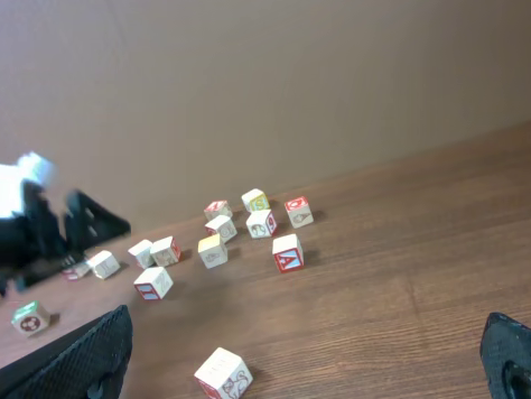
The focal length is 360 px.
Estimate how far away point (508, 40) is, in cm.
54.1
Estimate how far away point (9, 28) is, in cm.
51.8
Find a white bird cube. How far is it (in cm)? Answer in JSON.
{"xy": [224, 377], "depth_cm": 28.3}
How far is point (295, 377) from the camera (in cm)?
30.0
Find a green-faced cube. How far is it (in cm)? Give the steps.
Location: (30, 319)
Opposite edges: (24, 305), (36, 331)
Apparent span = sqrt((36 - 24)**2 + (331 - 305)**2) = 29 px
Actual span ~ 3.7 cm
Depth = focal length * actual span / apparent span = 360 * 3.7 / 29 = 45.9 cm
